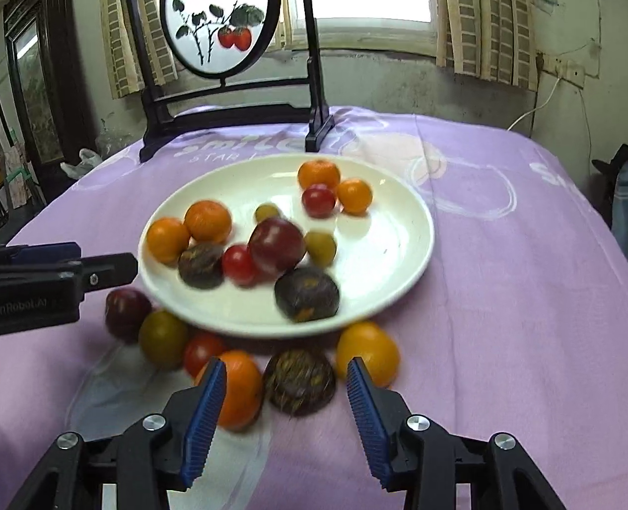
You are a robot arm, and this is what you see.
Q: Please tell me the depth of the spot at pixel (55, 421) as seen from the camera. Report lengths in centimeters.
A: The z-distance from the camera to the spot at pixel (55, 421) is 13.9 centimeters.
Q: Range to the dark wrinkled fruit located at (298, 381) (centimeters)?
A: From the lens, the dark wrinkled fruit located at (298, 381) is about 15.5 centimeters away.
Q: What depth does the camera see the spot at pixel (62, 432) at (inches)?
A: From the viewpoint of this photo, the spot at pixel (62, 432) is 5.2 inches away.
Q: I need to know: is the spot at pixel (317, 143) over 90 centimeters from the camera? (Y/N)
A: N
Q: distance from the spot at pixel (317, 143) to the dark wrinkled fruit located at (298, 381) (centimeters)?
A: The distance of the spot at pixel (317, 143) from the dark wrinkled fruit located at (298, 381) is about 38.7 centimeters.
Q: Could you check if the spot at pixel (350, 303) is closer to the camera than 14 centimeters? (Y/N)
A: N
